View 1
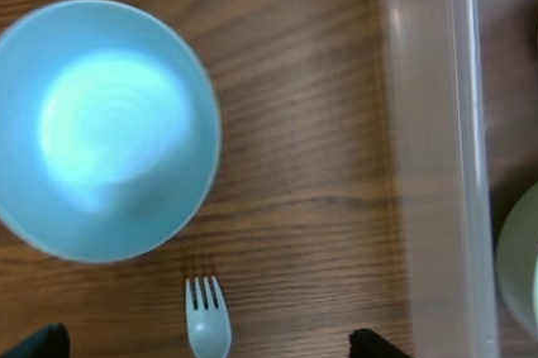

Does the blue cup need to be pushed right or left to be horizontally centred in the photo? right
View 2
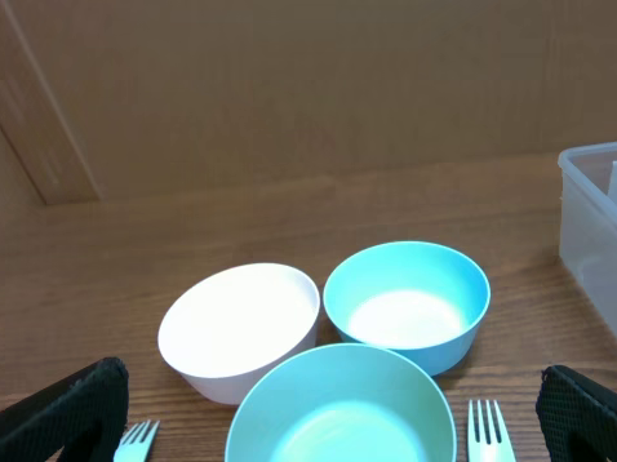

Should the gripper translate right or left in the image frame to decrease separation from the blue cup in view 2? right
